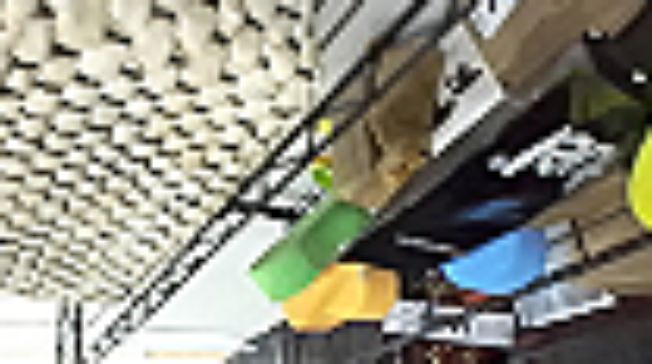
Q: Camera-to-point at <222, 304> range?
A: Approx. 1604 mm
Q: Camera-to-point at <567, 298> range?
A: Approx. 941 mm
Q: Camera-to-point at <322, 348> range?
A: Approx. 1923 mm
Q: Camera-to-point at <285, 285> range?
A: Approx. 848 mm
